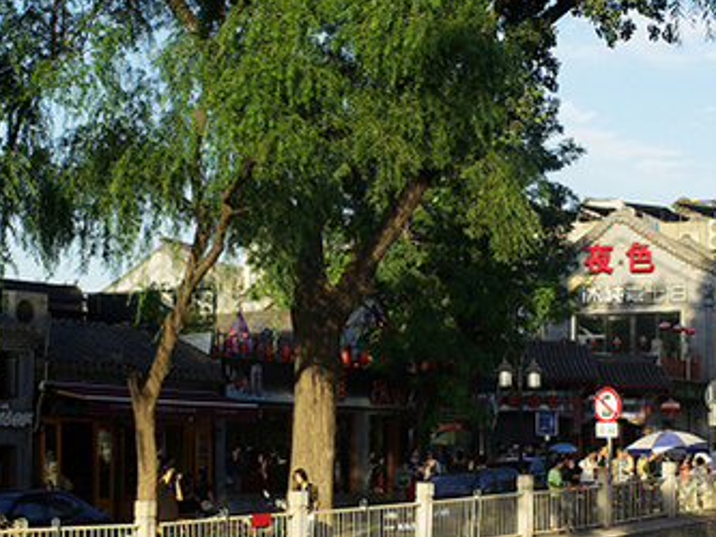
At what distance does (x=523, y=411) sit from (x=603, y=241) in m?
9.94

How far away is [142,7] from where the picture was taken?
28.2 m

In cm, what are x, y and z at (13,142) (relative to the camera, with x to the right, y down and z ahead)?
(-530, -194, 2635)

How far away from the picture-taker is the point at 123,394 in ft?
127

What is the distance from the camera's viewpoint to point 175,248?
27.6 meters

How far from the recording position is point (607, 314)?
220ft

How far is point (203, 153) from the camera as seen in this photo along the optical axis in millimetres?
25781

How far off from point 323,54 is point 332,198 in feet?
8.29

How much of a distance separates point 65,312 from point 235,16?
18.3 m

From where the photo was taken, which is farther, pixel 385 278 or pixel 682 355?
pixel 682 355

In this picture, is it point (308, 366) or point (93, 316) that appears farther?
point (93, 316)

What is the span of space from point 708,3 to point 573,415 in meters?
43.4

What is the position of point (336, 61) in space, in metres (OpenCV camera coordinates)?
(-0.33, -3.19, 26.40)

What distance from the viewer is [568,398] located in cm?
5761

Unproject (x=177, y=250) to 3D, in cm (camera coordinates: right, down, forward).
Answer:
(-295, -30, 2791)

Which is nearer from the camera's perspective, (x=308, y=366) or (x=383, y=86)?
(x=383, y=86)

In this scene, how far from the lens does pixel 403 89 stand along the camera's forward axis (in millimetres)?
26920

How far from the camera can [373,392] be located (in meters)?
51.3

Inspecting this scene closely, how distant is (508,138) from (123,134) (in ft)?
20.5

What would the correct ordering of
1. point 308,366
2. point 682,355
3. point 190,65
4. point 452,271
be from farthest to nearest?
point 682,355 > point 452,271 > point 308,366 > point 190,65

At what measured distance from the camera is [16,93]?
26.0 m

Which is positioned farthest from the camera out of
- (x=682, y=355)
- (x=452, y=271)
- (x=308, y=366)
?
(x=682, y=355)

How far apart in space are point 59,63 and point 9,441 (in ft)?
43.3
